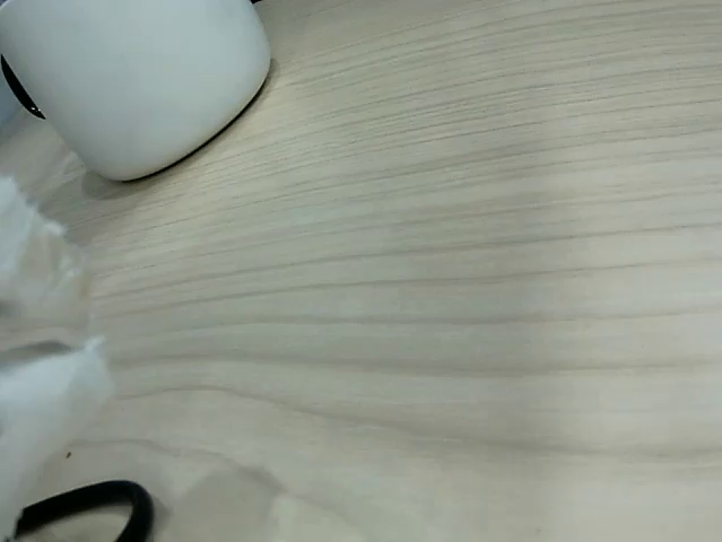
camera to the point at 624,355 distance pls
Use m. Around 0.091 m.
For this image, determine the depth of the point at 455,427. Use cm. Around 9.6 cm.
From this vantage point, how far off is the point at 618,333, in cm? Around 9.4 cm.
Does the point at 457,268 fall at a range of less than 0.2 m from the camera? Yes.
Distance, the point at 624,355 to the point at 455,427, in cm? Around 2.7 cm.
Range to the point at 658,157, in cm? Around 11.7 cm.
